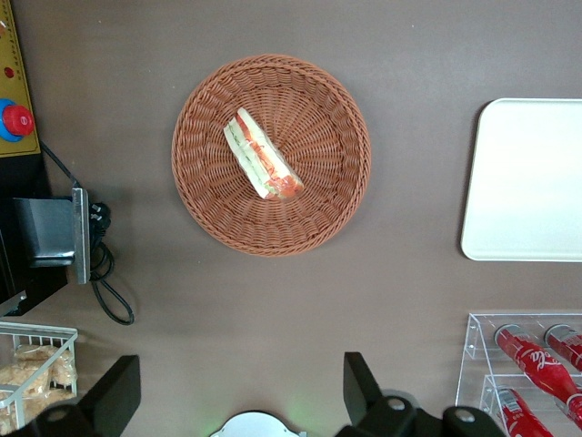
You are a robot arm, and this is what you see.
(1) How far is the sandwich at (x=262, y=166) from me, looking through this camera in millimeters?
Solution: About 468mm.
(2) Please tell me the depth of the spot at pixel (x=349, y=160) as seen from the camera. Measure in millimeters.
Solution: About 538mm.
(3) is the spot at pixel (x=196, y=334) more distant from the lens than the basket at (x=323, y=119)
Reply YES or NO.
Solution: YES.
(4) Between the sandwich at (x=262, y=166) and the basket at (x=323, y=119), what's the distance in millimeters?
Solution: About 144mm.
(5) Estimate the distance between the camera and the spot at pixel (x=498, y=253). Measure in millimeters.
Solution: About 602mm.
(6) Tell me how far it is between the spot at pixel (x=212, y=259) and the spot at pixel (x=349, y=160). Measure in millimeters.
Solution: About 287mm.
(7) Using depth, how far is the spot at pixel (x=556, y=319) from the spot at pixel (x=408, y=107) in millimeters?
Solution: About 475mm.
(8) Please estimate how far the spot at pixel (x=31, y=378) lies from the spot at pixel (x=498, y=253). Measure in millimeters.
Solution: About 802mm.
